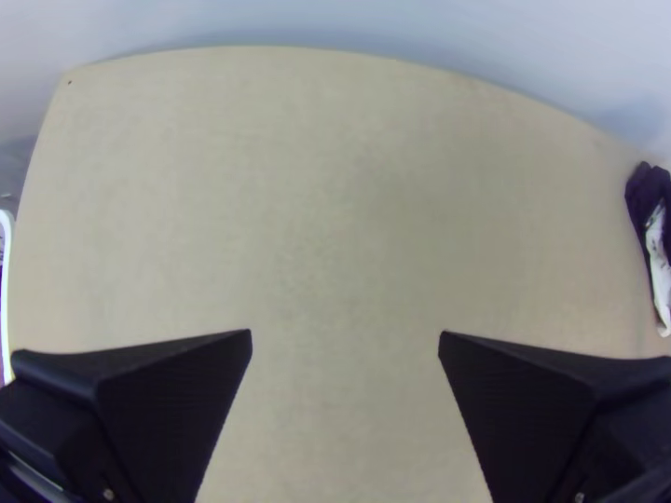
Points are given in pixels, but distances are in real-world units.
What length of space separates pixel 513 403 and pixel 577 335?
0.415 m

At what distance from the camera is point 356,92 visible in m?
0.351

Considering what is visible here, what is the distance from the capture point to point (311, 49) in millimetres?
355

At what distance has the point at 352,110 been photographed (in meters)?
0.345

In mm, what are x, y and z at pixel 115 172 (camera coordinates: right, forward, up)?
(-245, 289, 88)

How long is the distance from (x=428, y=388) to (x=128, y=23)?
1.863 feet

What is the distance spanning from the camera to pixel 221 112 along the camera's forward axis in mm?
320

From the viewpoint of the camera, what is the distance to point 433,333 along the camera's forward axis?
1.024ft

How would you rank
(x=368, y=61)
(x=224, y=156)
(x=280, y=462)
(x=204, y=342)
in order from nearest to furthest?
(x=204, y=342)
(x=280, y=462)
(x=224, y=156)
(x=368, y=61)

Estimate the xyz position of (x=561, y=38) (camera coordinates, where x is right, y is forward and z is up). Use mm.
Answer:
(329, 305, 317)

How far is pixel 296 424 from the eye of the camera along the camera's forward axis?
276 mm

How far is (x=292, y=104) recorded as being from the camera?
0.334m

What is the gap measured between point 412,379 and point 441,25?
1.427 ft

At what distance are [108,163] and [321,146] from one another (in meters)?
0.246

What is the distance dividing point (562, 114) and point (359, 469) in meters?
0.612

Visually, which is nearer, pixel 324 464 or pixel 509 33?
pixel 324 464

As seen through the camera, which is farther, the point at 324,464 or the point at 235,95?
the point at 235,95

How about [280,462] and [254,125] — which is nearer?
[280,462]

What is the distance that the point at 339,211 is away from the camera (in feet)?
1.049

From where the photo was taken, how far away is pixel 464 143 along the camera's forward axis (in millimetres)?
362

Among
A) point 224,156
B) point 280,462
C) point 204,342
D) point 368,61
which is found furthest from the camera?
point 368,61

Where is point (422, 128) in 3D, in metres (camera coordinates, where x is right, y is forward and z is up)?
(0.103, 0.356, 0.148)

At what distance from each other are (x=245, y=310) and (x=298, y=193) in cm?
12.6
